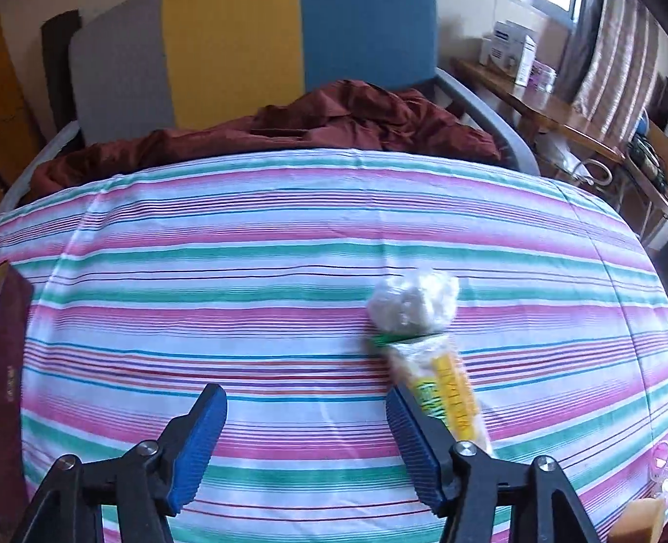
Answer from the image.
[request] distance camera the spot at pixel column 396, row 464
Tell me briefly.
[reply] Maybe 159 mm.
[request] Quick one: depth of the spot at pixel column 70, row 247? Tell me briefly.
[reply] About 255 mm.
[request] For this image, determine the depth of the spot at pixel column 348, row 227. Tell me briefly.
[reply] It's about 279 mm away.
[request] Is it the case that the spot at pixel column 319, row 435 is closer to the camera than the spot at pixel column 78, row 164? True or false?
[reply] True
